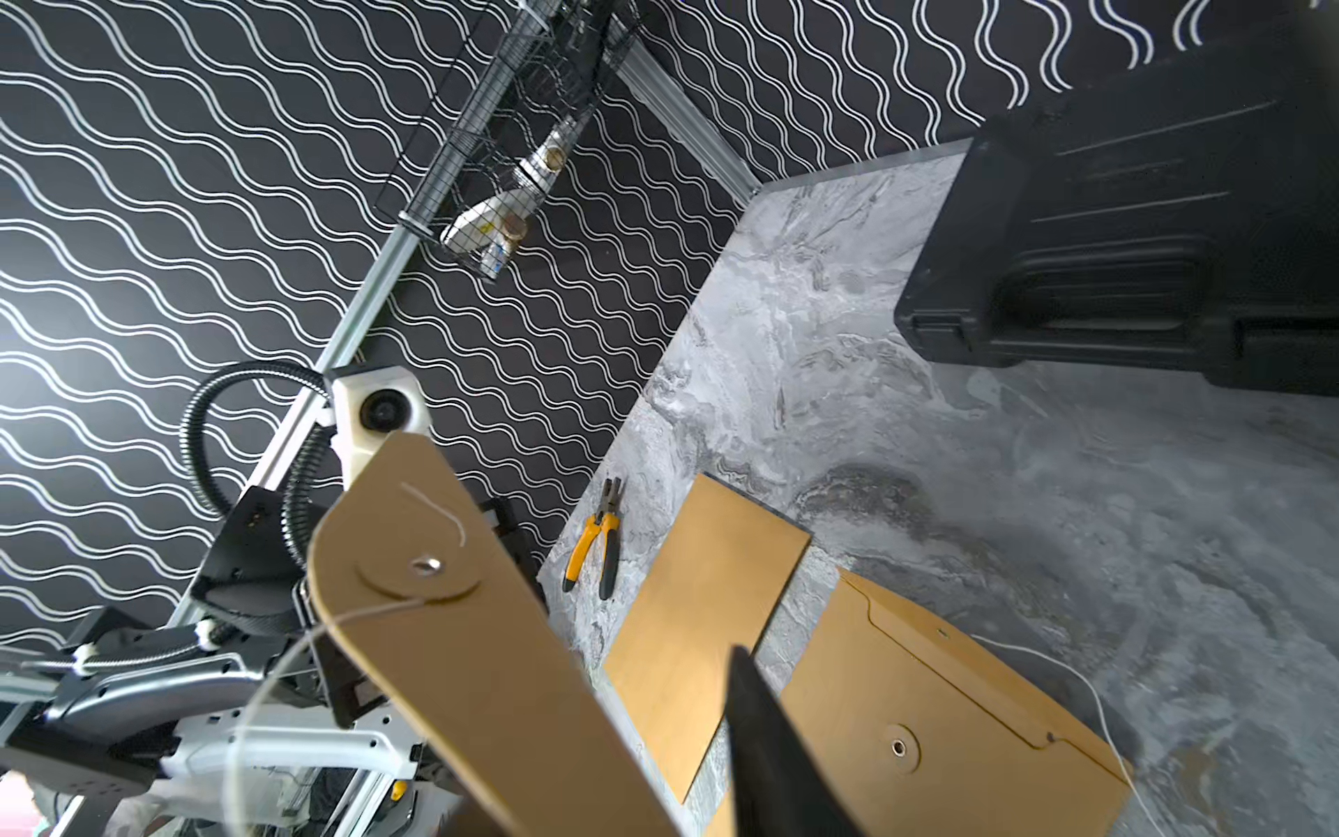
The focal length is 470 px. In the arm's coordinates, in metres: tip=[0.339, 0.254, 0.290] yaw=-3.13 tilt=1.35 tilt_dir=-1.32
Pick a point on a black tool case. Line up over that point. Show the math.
Black tool case: pixel (1137, 231)
Going straight down, the gripper lands at: (1061, 823)
Error right in the image ≈ 0.177 m
Error up in the image ≈ 0.226 m
Image right, in the arm's axes = (cos(yaw), sin(yaw)) = (cos(-3.13), sin(-3.13)) = (-1.000, -0.012)
Image up, in the arm's axes = (-sin(yaw), cos(yaw)) = (0.012, -1.000)
Move = error right × image right + error up × image up = 0.177 × (-1.000, -0.012) + 0.226 × (0.012, -1.000) = (-0.174, -0.228) m
Target = tip + move = (0.339, 0.254) + (-0.174, -0.228) = (0.165, 0.026) m
Length of the move = √((-0.174)² + (-0.228)²) = 0.287 m
Lined up to begin with (within 0.02 m)? 0.287 ≥ 0.02, so no
